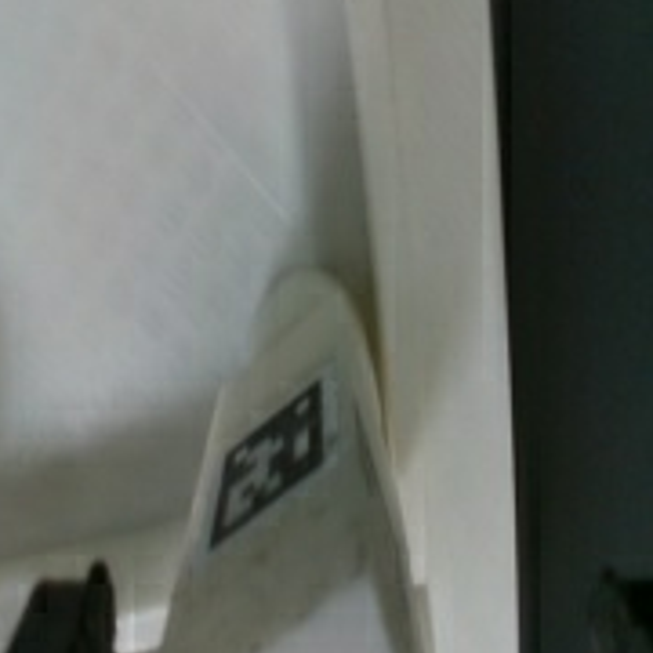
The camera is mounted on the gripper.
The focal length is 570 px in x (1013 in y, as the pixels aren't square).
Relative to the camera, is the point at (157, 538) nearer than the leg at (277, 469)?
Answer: No.
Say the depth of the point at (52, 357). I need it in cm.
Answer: Estimated at 15 cm.
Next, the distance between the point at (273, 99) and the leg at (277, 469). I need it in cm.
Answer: I'd say 7 cm.
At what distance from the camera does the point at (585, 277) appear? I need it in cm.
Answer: About 16 cm from the camera.
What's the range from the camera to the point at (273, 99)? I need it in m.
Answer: The point at (273, 99) sits about 0.14 m away.
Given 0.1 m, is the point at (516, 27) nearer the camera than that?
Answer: No.
